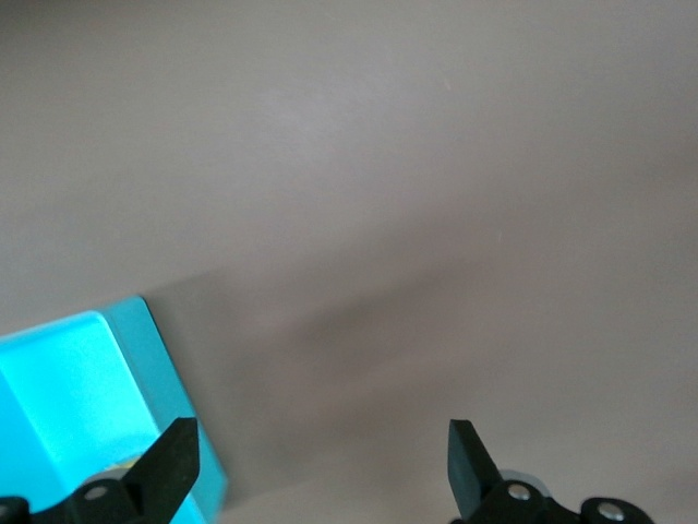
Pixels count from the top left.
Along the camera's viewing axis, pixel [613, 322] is 53.2 centimeters out.
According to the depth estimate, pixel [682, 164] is 47.6 centimeters from the camera.
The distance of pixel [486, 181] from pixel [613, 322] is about 24.8 centimeters.
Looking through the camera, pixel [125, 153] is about 47.6 centimeters away.
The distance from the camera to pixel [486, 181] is 48.6 centimeters.
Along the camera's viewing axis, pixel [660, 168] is 47.7 centimeters out.
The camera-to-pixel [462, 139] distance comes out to 47.2 centimeters.
